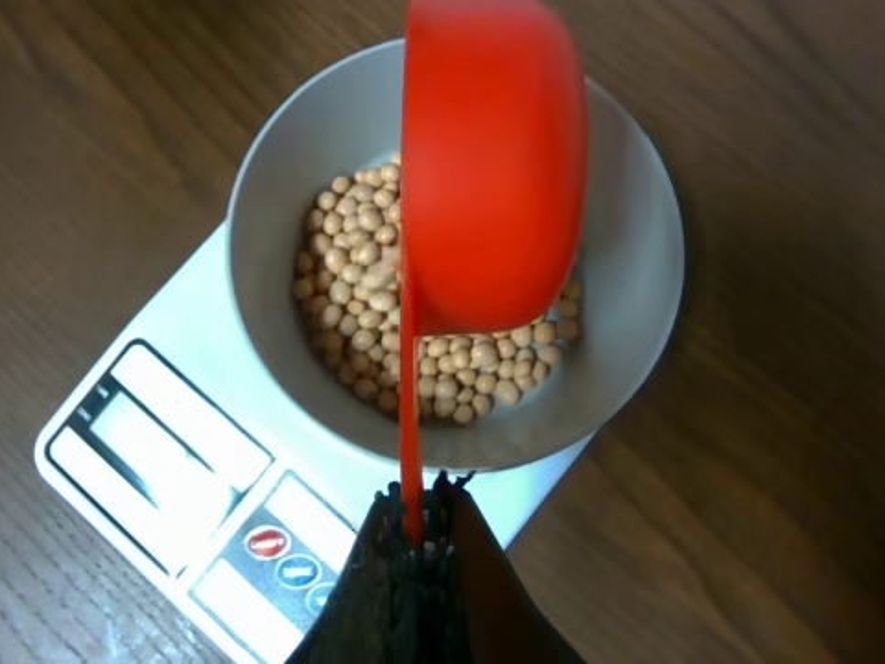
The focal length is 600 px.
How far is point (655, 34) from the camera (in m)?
0.266
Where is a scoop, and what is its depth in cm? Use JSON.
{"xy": [495, 104], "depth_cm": 9.0}
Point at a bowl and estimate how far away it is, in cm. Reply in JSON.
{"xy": [330, 130], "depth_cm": 17.8}
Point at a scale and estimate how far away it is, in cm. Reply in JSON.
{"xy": [224, 491], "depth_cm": 21.0}
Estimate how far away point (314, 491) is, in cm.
20.8
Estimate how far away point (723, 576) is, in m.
0.223
